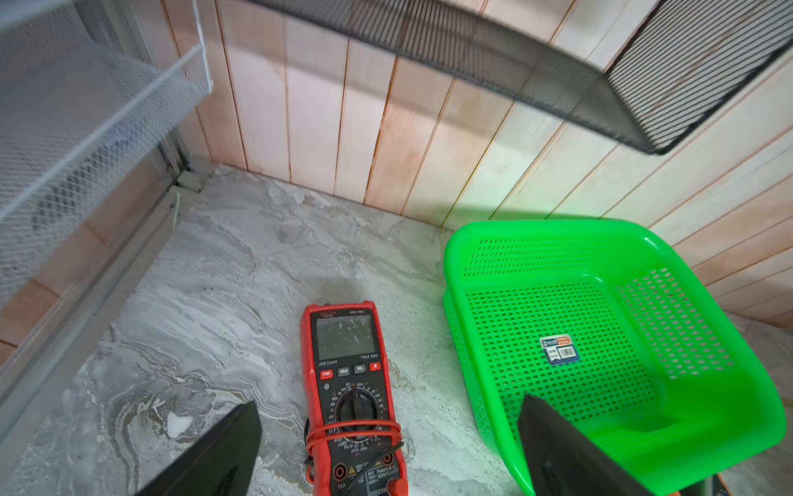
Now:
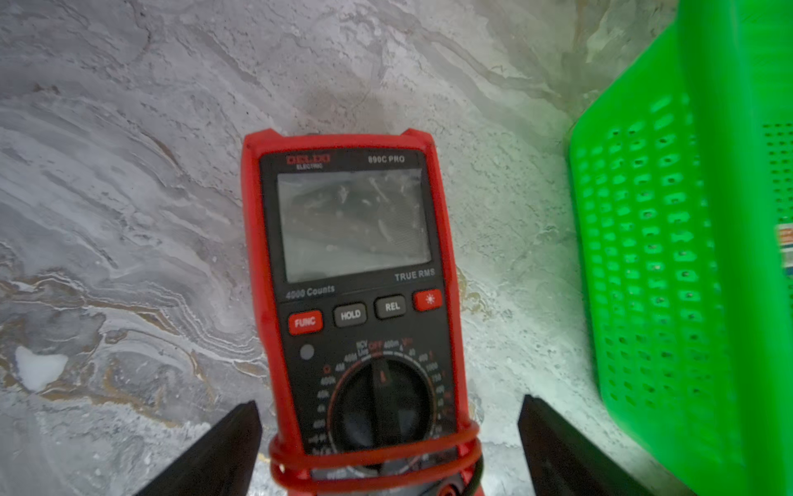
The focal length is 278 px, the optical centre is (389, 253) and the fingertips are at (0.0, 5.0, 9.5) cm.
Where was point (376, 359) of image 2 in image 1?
[354, 390]
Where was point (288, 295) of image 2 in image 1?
[319, 364]
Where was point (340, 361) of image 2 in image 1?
[339, 390]
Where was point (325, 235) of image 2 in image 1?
[333, 341]
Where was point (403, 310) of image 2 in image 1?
[364, 370]
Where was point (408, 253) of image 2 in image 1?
[366, 348]
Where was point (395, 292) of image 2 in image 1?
[361, 362]
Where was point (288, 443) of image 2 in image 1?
[318, 424]
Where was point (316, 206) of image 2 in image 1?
[330, 330]
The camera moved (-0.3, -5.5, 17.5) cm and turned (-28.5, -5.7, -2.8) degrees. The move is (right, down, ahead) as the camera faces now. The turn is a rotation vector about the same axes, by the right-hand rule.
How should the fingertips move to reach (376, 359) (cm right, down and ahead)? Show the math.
Same point in image 1: (354, 390)
Lens distortion: small, but non-square pixels can throw off triangulation
Depth by eye ≈ 9.9 cm
Right of the camera ≈ -0.5 cm
Down from the camera ≈ 3.5 cm
From the fingertips = (right, down, depth) − fingertips = (-0.5, 3.5, 9.9) − (0.0, 5.0, 9.5) = (-0.5, -1.5, 0.4) cm
Between the fingers? maybe
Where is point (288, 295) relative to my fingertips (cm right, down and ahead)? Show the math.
Same point in image 1: (319, 364)
Lens distortion: small, but non-square pixels can throw off triangulation
Depth by eye ≈ 9.7 cm
Right of the camera = (x − centre x) × depth / focal length = (288 − 389) × 9.7 / 278 = -3.5 cm
Down from the camera = (y − centre y) × depth / focal length = (295 − 253) × 9.7 / 278 = 1.5 cm
From the fingertips = (right, down, depth) − fingertips = (-3.5, 1.5, 9.7) − (0.0, 5.0, 9.5) = (-3.5, -3.5, 0.2) cm
Between the fingers? no
